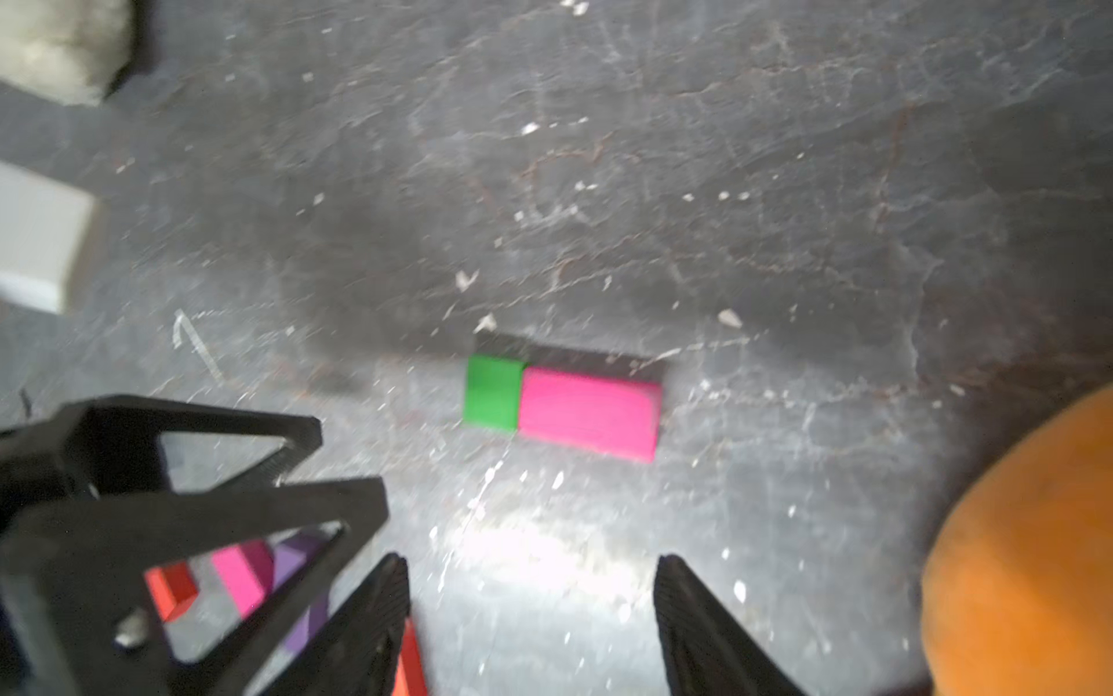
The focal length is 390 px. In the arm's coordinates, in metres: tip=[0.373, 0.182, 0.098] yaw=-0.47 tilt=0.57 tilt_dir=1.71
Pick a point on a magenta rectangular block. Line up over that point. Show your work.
Magenta rectangular block: pixel (600, 414)
Where the gripper would land: (609, 467)
Offset right in the image ≈ -0.002 m
Offset up in the image ≈ 0.025 m
Image right, in the arm's axes = (cos(yaw), sin(yaw)) = (cos(-0.47), sin(-0.47)) = (0.892, -0.453)
Image up, in the arm's axes = (-sin(yaw), cos(yaw)) = (0.453, 0.892)
Move = offset right · image right + offset up · image up = -0.002 · (0.892, -0.453) + 0.025 · (0.453, 0.892) = (0.010, 0.023) m
Target = tip + move = (0.373, 0.182) + (0.010, 0.023) = (0.383, 0.205) m
Distance to move = √(0.010² + 0.023²) = 0.025 m
Lined up before moving (within 0.02 m)? 0.025 ≥ 0.02, so no
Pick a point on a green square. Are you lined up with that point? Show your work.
Green square: pixel (493, 397)
Where the gripper would land: (609, 467)
Offset right in the image ≈ -0.051 m
Offset up in the image ≈ 0.029 m
Image right, in the arm's axes = (cos(yaw), sin(yaw)) = (cos(-0.47), sin(-0.47)) = (0.892, -0.453)
Image up, in the arm's axes = (-sin(yaw), cos(yaw)) = (0.453, 0.892)
Move = offset right · image right + offset up · image up = -0.051 · (0.892, -0.453) + 0.029 · (0.453, 0.892) = (-0.032, 0.049) m
Target = tip + move = (0.373, 0.182) + (-0.032, 0.049) = (0.341, 0.231) m
Distance to move = √((-0.032)² + 0.049²) = 0.059 m
Lined up (within 0.02 m)? 0.059 ≥ 0.02, so no
